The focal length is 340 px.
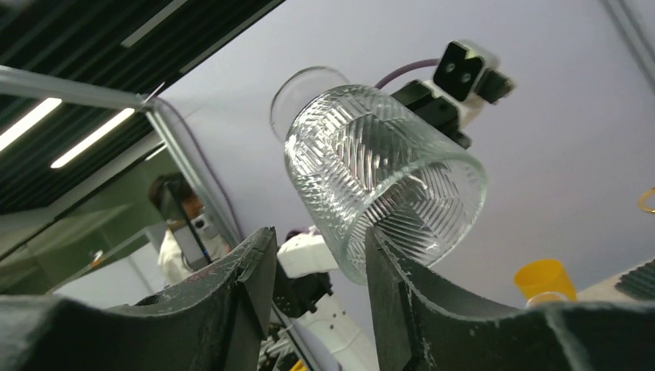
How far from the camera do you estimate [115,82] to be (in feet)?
8.039

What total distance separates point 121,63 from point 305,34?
2.119 metres

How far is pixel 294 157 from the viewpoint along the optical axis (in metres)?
0.160

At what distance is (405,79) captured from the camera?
77.6 centimetres

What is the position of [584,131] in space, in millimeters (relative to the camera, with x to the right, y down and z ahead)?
(573, -125, 737)

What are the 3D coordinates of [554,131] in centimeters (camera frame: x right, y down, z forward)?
(51.2, -12.8, 74.7)

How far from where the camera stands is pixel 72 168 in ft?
11.123

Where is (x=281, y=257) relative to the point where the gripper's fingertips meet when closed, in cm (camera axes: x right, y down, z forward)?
(-6.9, 9.1, 38.1)

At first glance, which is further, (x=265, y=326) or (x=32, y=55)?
(x=32, y=55)

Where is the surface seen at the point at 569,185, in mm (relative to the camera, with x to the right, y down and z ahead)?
(554, -6, 756)

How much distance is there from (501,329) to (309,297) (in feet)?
1.760

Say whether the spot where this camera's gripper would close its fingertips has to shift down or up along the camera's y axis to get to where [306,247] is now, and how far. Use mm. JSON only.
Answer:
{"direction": "down", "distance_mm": 68}

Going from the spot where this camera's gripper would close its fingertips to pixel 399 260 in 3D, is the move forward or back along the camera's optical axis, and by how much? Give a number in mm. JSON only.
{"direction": "back", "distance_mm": 48}

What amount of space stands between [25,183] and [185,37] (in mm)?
2224

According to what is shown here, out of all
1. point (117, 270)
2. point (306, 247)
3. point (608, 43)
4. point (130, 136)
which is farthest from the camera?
point (130, 136)

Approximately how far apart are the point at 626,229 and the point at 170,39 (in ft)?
8.911

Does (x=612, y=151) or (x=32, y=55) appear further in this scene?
(x=32, y=55)

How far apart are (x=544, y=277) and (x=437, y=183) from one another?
59.7cm

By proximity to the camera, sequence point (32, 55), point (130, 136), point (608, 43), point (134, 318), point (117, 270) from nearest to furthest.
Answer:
1. point (134, 318)
2. point (608, 43)
3. point (32, 55)
4. point (117, 270)
5. point (130, 136)

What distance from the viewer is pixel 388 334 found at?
3.73 inches

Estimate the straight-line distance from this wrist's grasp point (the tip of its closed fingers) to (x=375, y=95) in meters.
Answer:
0.070

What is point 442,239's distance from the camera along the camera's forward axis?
149mm

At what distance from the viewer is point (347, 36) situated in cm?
79.1

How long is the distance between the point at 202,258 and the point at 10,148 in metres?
2.934

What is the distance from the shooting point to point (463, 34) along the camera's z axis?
0.751m

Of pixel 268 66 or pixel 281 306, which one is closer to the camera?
pixel 281 306

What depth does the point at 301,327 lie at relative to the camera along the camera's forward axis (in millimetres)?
932
